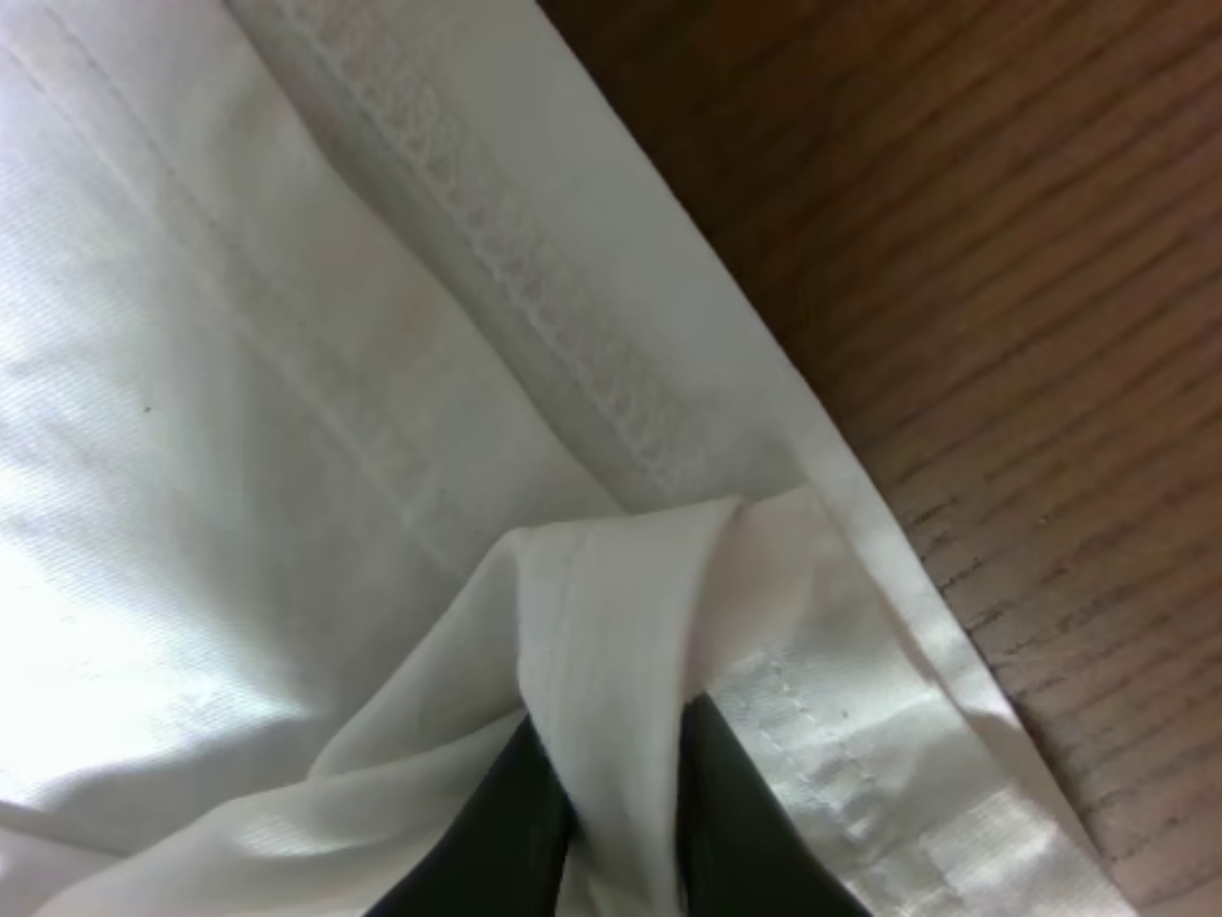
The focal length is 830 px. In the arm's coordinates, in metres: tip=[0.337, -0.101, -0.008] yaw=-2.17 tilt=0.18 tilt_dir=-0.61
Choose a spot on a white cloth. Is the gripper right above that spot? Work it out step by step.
White cloth: pixel (255, 345)
Going straight down, the gripper lands at: (622, 758)
Offset right in the image ≈ -0.038 m
Offset up in the image ≈ 0.047 m
Image right, in the arm's axes = (cos(yaw), sin(yaw)) = (cos(-2.17), sin(-2.17)) = (-0.564, -0.826)
Image up, in the arm's axes = (-sin(yaw), cos(yaw)) = (0.826, -0.564)
Move = offset right * image right + offset up * image up = -0.038 * (-0.564, -0.826) + 0.047 * (0.826, -0.564) = (0.060, 0.005) m
New position = tip + move = (0.337, -0.101) + (0.060, 0.005) = (0.397, -0.096) m
Length of the move = sqrt(0.060^2 + 0.005^2) = 0.060 m
Lined up (within 0.02 m)? 0.060 >= 0.02, so no
